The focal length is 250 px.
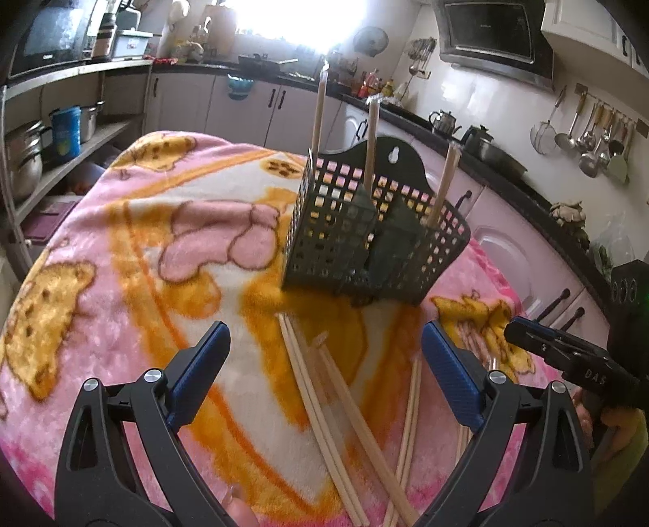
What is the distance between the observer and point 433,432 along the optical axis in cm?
16.9

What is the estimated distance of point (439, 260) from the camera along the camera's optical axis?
25.5 centimetres

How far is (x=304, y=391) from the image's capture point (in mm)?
172

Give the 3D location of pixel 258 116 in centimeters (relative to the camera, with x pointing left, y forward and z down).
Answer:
(40.3, 133.8, -88.0)

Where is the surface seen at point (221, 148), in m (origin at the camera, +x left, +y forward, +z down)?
(0.217, 0.462, -0.233)

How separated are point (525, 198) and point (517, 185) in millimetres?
549

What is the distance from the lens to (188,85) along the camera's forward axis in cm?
105.3

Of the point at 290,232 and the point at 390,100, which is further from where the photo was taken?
the point at 390,100

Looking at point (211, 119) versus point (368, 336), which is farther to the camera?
point (211, 119)

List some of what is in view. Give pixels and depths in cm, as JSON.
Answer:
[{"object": "dark perforated utensil basket", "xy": [365, 243], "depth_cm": 22.7}, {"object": "pink blanket", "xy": [142, 251], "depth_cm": 21.3}]

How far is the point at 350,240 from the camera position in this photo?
0.222m

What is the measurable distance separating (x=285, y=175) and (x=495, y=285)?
47.1 cm

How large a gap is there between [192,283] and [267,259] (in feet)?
0.290

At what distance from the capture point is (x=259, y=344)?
0.193 metres

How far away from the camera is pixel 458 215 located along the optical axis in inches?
9.86

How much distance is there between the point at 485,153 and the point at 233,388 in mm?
1145

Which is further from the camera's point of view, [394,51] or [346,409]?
[394,51]

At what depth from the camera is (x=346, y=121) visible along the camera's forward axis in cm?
135.4
